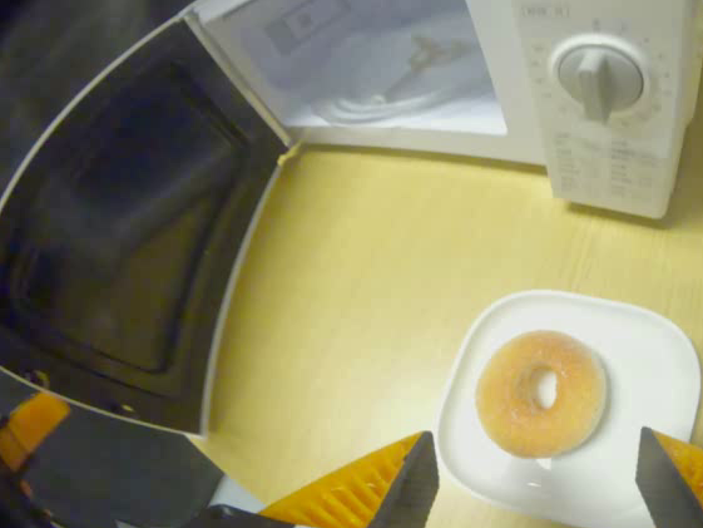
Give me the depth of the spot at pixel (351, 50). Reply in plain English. The estimated depth of the spot at pixel (351, 50) from the camera is 0.458 m.
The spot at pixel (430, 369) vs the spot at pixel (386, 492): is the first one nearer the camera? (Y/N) N
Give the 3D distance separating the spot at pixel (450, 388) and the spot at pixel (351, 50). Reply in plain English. The real-world distance between the spot at pixel (450, 388) and the spot at pixel (351, 50) is approximately 0.461 m.
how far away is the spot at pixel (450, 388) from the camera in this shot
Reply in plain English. In this image, the depth of the spot at pixel (450, 388) is roughly 0.225 m.
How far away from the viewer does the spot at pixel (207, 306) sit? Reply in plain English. From the viewpoint of this photo, the spot at pixel (207, 306) is 0.406 m away.
